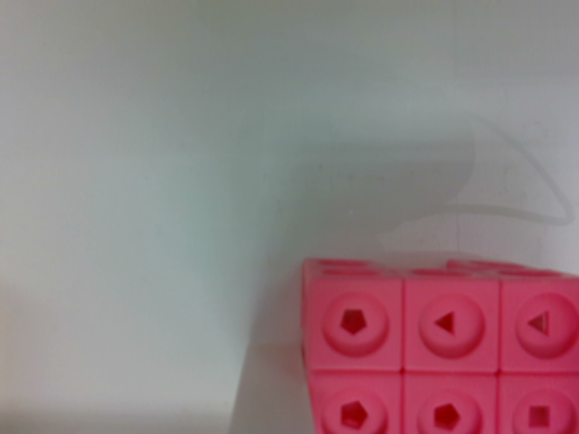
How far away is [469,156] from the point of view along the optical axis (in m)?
0.151

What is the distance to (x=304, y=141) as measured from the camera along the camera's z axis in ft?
0.490

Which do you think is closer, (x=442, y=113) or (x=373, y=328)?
(x=373, y=328)

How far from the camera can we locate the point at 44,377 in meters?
0.149

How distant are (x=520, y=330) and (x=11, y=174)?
129 mm

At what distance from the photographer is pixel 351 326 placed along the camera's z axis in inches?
4.26

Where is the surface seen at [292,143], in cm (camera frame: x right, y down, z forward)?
(0.0, -1.9, 14.9)

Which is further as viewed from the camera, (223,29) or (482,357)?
(223,29)

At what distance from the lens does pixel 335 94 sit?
149mm

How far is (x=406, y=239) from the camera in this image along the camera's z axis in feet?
0.495

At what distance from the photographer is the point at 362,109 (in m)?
0.149

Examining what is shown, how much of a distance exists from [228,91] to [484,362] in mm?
91

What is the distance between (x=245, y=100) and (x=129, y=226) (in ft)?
0.151

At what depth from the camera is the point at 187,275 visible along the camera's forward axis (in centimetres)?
15.0

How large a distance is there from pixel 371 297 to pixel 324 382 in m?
0.019

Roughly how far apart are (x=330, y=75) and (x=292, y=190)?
3.3 centimetres

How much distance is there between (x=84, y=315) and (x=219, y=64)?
7.6 centimetres

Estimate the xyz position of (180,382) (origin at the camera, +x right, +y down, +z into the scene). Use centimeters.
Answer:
(-3.0, 4.5, 15.0)

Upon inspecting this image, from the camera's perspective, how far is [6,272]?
5.84 inches

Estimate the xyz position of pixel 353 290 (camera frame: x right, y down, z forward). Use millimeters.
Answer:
(12, 14, 107)
